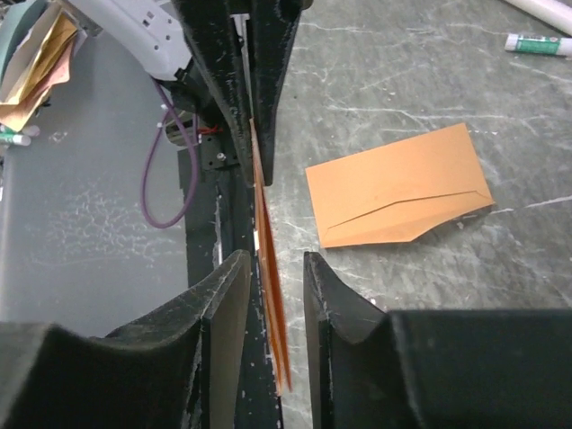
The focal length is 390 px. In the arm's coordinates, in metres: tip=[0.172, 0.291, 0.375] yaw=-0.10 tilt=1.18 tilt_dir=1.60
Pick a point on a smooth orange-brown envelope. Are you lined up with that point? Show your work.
Smooth orange-brown envelope: pixel (388, 191)
Spot straight below the gripper: (373, 307)
Offset right in the picture ≈ 0.028 m
Offset up in the picture ≈ 0.148 m
Picture right, in the arm's axes = (cos(yaw), sin(yaw)) = (cos(-0.10), sin(-0.10)) = (0.995, -0.100)
Picture up, in the arm's axes = (-sin(yaw), cos(yaw)) = (0.100, 0.995)
Move = offset right × picture right + offset up × picture up = 0.028 × (0.995, -0.100) + 0.148 × (0.100, 0.995) = (0.043, 0.144) m
New position = tip + move = (0.172, 0.291) + (0.043, 0.144) = (0.215, 0.435) m
Distance to move = √(0.043² + 0.144²) = 0.150 m
Lined up (within 0.02 m)? 0.150 ≥ 0.02, so no
